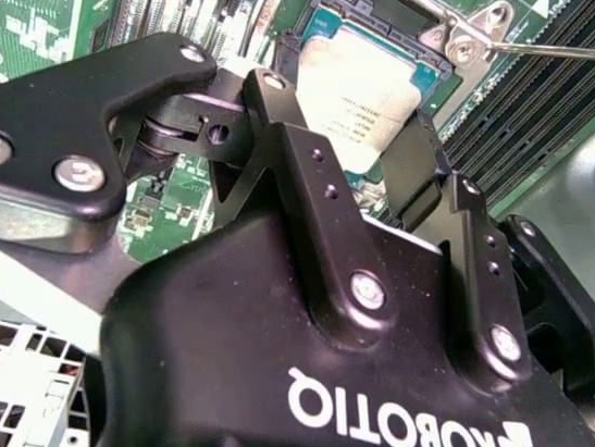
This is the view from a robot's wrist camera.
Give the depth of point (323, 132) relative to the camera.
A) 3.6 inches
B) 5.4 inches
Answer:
B
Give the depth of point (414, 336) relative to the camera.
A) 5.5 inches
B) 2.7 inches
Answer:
B
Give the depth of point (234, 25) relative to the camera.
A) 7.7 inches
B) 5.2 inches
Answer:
B
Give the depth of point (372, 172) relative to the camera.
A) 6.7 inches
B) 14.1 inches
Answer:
A
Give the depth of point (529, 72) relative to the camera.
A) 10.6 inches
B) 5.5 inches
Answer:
B
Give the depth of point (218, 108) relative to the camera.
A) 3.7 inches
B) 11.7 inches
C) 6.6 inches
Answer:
A
